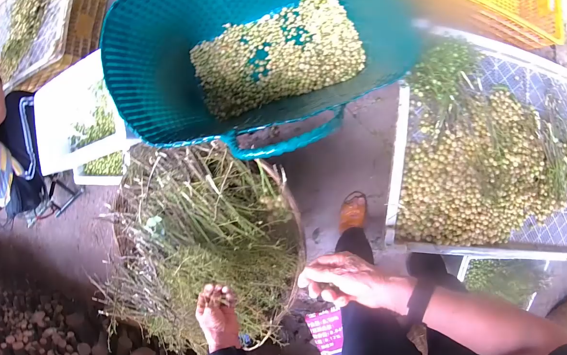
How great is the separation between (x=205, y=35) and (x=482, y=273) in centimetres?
132.6

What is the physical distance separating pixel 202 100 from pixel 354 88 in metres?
0.53

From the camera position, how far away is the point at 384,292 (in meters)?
0.34

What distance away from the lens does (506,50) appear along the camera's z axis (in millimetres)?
591

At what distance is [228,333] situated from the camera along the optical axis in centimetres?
45.7

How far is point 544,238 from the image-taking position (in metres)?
0.63

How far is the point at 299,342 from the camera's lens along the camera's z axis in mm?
1118

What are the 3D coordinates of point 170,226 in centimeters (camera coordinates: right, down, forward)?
(-27.1, 11.0, 66.6)

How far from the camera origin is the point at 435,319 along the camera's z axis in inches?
11.73

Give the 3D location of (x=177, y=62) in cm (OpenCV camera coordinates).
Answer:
(-36.5, -40.1, 92.4)

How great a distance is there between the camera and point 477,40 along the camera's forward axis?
0.60 meters

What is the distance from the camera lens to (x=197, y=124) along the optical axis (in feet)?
2.96

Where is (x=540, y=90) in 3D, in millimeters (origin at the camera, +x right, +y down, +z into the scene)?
(724, -278, 585)

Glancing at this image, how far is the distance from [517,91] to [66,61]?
1.59 meters

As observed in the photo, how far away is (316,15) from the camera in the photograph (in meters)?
0.93
